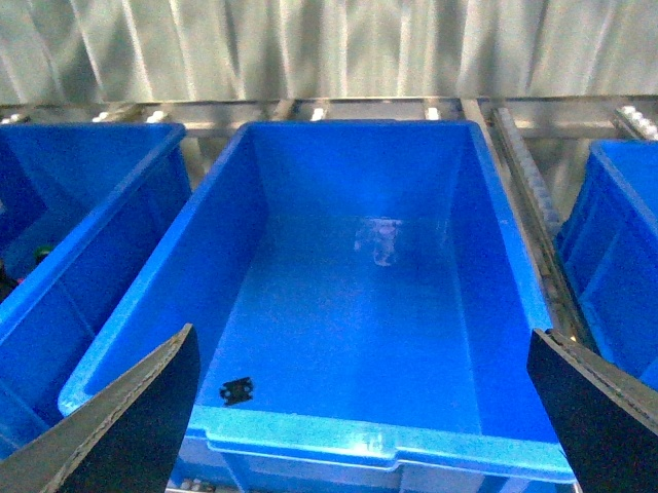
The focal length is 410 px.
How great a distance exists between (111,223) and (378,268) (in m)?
0.370

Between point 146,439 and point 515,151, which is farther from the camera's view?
point 515,151

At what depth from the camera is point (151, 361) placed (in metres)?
0.085

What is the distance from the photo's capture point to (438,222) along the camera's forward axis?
2.296 feet

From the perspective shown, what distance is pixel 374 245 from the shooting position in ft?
2.214

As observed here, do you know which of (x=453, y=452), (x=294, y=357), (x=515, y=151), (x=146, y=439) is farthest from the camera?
(x=515, y=151)

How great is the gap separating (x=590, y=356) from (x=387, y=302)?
494mm

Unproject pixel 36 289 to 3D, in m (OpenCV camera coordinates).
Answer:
(-0.270, 0.035, 0.374)

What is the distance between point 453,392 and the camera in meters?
0.456

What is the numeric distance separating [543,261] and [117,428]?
63.7 centimetres

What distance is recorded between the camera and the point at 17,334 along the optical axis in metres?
0.359

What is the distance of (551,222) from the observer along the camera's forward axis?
640 millimetres

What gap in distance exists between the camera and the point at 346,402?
1.483 ft

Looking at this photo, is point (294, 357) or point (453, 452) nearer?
point (453, 452)

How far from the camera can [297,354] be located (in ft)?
1.656

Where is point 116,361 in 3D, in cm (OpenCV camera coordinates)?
(-17.0, 8.8, 32.6)

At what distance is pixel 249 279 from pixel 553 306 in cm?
43.1

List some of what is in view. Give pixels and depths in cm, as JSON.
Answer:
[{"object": "box", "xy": [391, 437], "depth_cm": 24.4}]
